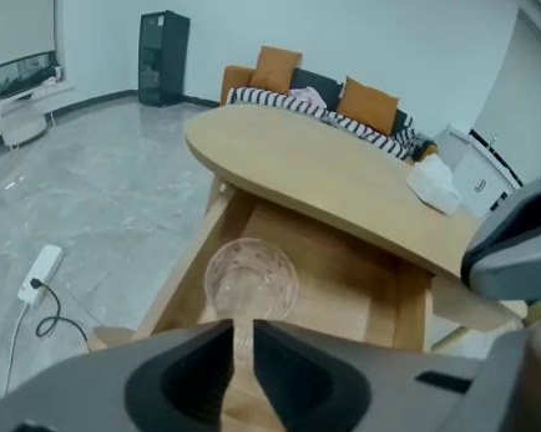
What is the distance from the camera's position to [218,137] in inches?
11.20

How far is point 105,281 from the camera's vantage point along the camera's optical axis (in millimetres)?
437

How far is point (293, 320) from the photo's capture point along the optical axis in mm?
238

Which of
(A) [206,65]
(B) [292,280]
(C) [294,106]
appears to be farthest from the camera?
(A) [206,65]

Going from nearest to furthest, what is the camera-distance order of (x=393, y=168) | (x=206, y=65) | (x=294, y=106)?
1. (x=393, y=168)
2. (x=294, y=106)
3. (x=206, y=65)

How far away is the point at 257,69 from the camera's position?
1479mm

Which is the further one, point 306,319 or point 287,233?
point 287,233

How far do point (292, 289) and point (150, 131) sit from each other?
163.0cm

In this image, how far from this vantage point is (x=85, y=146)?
923 millimetres

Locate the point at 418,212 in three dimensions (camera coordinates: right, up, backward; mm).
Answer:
(272, 10, -309)

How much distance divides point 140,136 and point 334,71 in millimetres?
1792

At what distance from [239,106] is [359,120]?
142.2 cm

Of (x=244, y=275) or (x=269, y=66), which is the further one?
(x=269, y=66)

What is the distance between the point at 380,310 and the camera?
27.0 centimetres

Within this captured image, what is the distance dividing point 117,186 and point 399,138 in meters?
2.188

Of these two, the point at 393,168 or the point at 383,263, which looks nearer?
the point at 383,263

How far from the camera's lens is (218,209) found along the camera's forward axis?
23.6 cm

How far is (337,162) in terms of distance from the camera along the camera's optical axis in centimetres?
34.3

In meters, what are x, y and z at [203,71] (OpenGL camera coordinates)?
(-0.723, 1.713, -1.838)

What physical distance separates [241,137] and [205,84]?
7.519 ft

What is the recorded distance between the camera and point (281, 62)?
1464 mm

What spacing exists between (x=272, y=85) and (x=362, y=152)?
142.7 cm

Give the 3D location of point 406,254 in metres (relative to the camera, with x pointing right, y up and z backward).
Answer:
(0.174, -0.046, -0.214)
